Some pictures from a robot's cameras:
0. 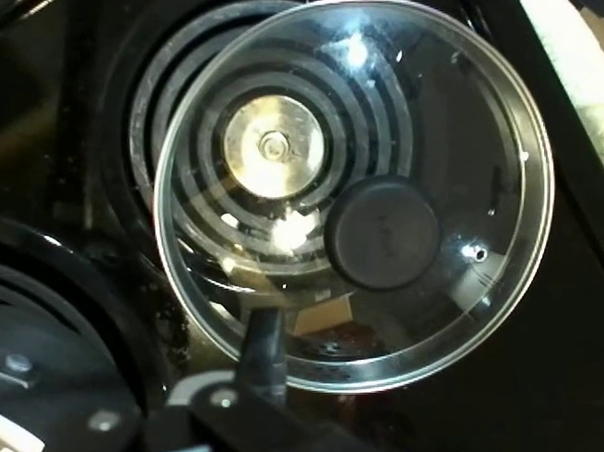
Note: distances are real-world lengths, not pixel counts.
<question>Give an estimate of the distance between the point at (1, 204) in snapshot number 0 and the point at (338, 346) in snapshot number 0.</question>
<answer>20.1 cm</answer>
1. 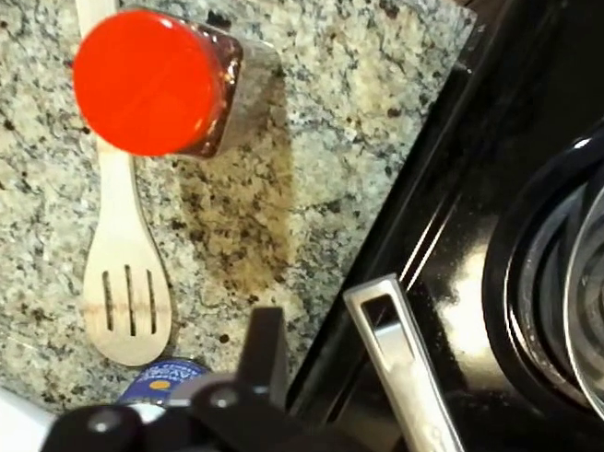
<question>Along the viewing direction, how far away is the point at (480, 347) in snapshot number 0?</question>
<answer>40.4 cm</answer>
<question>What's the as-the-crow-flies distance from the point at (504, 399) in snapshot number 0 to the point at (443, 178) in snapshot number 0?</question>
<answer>14.9 cm</answer>
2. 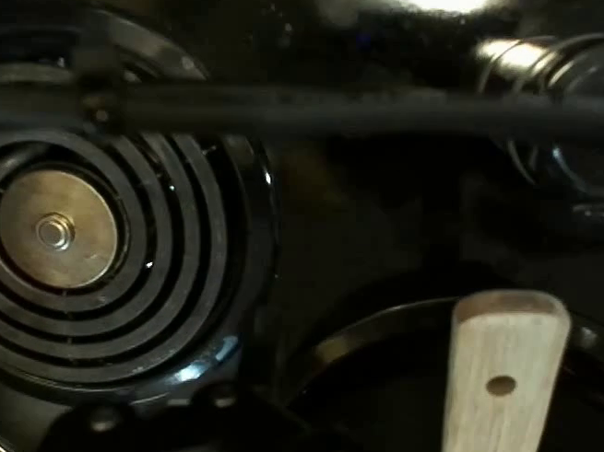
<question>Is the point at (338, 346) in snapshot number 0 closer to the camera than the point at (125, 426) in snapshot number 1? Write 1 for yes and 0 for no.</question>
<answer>0</answer>
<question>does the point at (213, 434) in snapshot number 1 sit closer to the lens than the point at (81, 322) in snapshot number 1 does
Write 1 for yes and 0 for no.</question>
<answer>1</answer>
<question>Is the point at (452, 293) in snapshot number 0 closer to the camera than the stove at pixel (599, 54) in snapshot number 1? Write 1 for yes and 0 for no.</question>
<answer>0</answer>
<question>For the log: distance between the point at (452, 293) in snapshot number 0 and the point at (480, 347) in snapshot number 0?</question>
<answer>4.3 cm</answer>
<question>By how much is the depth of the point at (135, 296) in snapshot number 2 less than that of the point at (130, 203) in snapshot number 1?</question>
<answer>12.7 cm</answer>
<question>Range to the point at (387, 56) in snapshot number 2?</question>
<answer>27.4 cm</answer>
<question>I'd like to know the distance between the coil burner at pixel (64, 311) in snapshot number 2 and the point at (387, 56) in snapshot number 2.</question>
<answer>18.2 cm</answer>
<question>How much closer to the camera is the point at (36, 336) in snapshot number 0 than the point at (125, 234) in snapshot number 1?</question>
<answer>9.8 cm</answer>
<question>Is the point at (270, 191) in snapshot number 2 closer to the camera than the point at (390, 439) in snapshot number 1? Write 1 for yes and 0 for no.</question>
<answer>1</answer>
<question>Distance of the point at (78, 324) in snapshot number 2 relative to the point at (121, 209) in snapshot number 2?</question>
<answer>5.8 cm</answer>
